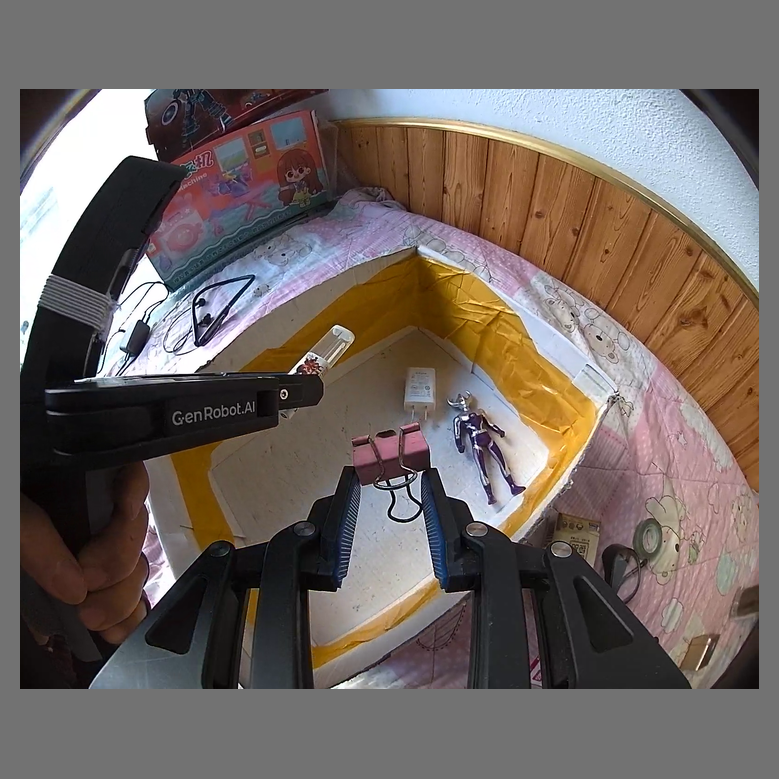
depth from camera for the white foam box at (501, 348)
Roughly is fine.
About 24 centimeters from the camera.
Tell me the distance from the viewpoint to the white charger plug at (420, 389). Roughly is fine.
Its depth is about 28 centimeters.
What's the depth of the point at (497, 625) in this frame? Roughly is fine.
Its depth is about 4 centimeters.
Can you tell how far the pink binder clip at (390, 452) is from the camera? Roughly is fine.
It's 12 centimeters away.
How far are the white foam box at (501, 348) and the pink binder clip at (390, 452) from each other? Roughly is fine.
Somewhere around 18 centimeters.
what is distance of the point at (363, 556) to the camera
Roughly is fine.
Around 22 centimeters.
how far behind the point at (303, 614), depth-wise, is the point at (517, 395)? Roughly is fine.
About 21 centimeters.
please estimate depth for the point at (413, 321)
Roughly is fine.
I'd estimate 33 centimeters.
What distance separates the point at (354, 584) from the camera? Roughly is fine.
Around 21 centimeters.
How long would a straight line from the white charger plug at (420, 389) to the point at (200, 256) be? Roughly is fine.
Estimated: 61 centimeters.
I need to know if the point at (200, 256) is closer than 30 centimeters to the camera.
No
